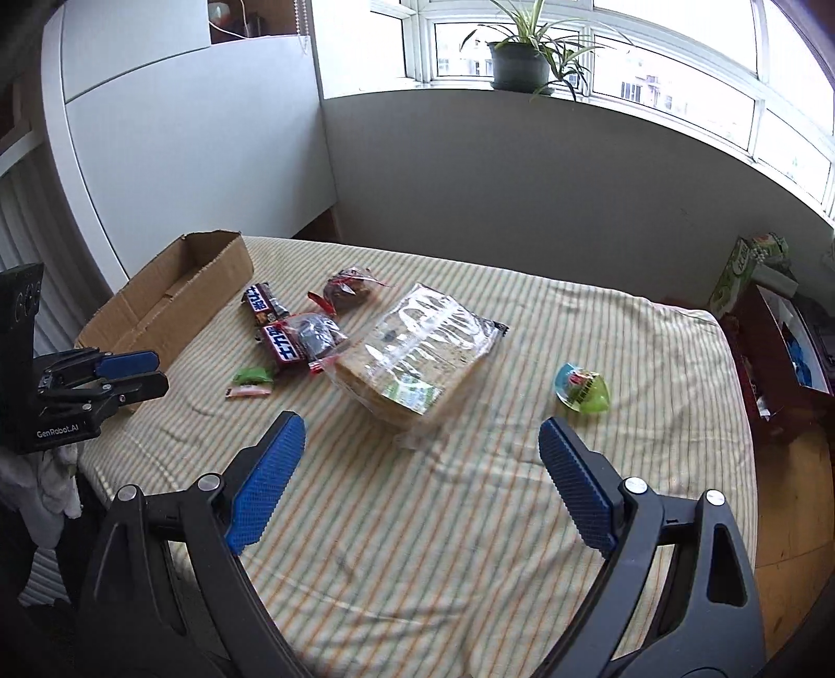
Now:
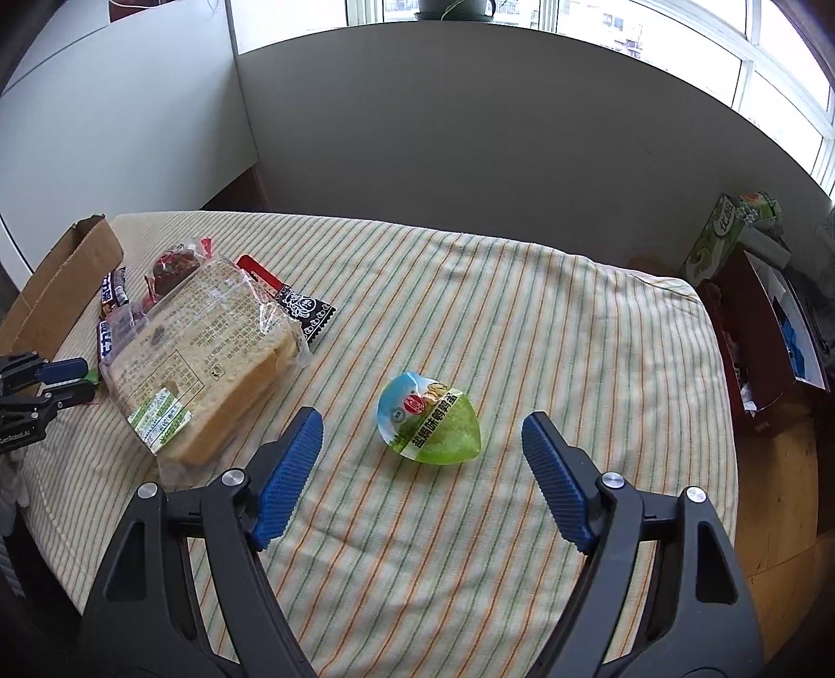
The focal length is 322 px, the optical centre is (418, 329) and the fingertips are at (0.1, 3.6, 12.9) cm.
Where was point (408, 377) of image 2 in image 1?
[568, 365]
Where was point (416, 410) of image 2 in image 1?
[578, 382]
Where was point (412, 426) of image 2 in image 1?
[575, 391]
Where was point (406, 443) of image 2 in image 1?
[573, 401]
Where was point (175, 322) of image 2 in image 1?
[409, 327]
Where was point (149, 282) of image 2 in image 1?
[320, 298]
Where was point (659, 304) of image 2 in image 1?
[692, 328]
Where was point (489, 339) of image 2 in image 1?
[599, 349]
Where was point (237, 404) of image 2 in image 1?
[463, 385]
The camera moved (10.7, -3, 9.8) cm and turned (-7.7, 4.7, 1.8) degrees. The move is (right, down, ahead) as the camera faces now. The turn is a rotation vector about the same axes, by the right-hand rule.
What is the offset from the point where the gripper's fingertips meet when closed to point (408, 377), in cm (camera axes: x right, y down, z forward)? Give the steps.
Match in image 1: (568, 365)
Lens distortion: too large to triangulate
Depth ≈ 15.2 cm
Right of the camera = (x − centre x) × depth / focal length = (408 − 418) × 15.2 / 322 = -0.5 cm
Down from the camera = (y − centre y) × depth / focal length = (377 − 329) × 15.2 / 322 = 2.3 cm
From the fingertips = (right, down, depth) − fingertips = (-0.5, 2.3, 15.2) − (0.1, 3.6, 12.9) = (-0.6, -1.3, 2.3) cm
Would the fingertips close on that exact spot? no
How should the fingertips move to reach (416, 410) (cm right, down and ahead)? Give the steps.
Match in image 1: (578, 382)
Lens distortion: too large to triangulate
Depth ≈ 14.2 cm
Right of the camera = (x − centre x) × depth / focal length = (416 − 418) × 14.2 / 322 = -0.1 cm
Down from the camera = (y − centre y) × depth / focal length = (410 − 329) × 14.2 / 322 = 3.6 cm
From the fingertips = (right, down, depth) − fingertips = (-0.1, 3.6, 14.2) − (0.1, 3.6, 12.9) = (-0.2, 0.0, 1.3) cm
Would the fingertips close on that exact spot? maybe
